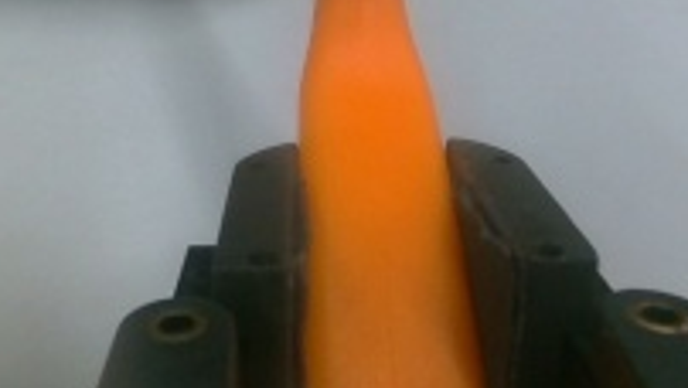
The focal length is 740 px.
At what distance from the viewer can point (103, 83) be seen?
20.4 cm

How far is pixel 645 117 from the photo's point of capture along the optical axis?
21.6cm

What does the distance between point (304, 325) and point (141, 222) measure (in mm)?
106

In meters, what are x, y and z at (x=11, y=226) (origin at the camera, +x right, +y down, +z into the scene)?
(-0.079, 0.008, 0.172)

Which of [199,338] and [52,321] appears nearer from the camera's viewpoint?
[199,338]

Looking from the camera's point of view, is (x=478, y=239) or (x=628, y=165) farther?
(x=628, y=165)

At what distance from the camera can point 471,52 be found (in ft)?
0.745

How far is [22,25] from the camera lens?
215mm

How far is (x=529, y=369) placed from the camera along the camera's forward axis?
3.03 inches

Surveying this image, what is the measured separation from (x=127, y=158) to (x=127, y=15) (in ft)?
0.191

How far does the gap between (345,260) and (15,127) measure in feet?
0.459

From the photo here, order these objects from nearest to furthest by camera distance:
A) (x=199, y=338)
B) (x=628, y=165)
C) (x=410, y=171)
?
(x=199, y=338)
(x=410, y=171)
(x=628, y=165)

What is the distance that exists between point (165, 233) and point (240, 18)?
83mm

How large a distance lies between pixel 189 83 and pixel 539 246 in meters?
0.150

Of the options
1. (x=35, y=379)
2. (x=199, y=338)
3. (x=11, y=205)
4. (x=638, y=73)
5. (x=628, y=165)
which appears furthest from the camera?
(x=638, y=73)

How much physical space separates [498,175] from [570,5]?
17.2 cm

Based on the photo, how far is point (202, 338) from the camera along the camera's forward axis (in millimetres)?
68

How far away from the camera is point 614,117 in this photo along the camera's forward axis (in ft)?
0.706

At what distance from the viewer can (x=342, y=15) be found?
94mm

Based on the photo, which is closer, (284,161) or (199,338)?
(199,338)

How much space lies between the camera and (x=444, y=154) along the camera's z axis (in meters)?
0.099

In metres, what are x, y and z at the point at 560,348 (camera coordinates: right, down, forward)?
(0.022, 0.015, 0.076)

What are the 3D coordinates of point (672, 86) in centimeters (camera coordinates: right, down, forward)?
(9.8, -3.2, 22.6)
